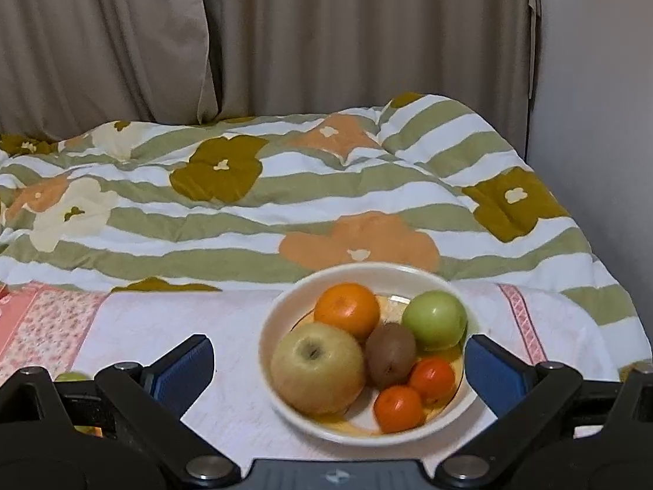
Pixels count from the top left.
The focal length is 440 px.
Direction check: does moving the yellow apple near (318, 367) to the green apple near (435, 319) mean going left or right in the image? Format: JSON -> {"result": "right"}
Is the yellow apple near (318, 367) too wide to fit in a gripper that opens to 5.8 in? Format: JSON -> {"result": false}
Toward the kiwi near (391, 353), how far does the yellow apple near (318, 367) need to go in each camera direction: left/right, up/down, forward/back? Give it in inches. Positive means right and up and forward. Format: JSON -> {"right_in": 2, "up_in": 0, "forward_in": 1}
